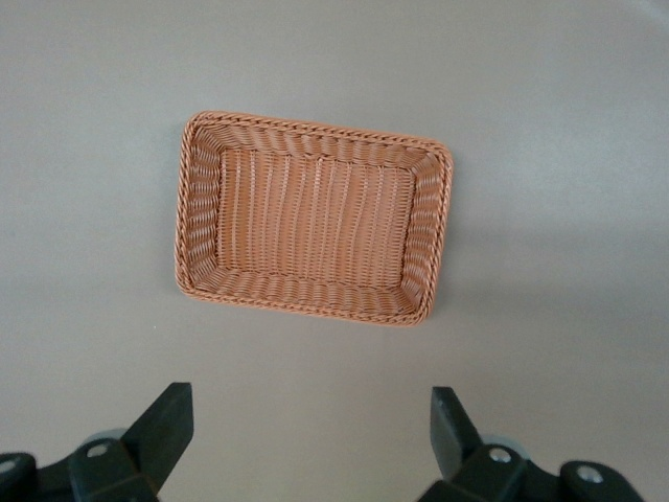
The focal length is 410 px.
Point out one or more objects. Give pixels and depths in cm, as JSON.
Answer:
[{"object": "empty basket", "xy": [199, 209], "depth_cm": 54.8}]

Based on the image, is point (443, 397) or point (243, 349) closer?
point (443, 397)

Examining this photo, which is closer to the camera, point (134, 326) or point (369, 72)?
point (369, 72)

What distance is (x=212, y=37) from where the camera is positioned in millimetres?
541

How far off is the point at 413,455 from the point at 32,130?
0.732m

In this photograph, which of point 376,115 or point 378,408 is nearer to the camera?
point 376,115

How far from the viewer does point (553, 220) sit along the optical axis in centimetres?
56.8

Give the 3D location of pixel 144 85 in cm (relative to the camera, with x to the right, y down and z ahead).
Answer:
(-26.5, -23.4, 55.2)

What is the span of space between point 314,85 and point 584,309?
0.500 metres

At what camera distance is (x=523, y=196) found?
1.850 feet

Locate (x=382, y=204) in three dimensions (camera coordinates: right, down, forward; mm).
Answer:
(63, -72, 573)

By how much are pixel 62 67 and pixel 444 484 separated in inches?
26.99

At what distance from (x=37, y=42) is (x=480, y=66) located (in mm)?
600

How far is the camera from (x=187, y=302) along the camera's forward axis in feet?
1.957

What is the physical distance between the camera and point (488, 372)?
60.2 cm

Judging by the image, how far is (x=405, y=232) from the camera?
579 millimetres

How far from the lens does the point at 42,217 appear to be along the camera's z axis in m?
0.582

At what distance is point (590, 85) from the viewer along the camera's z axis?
0.540 m
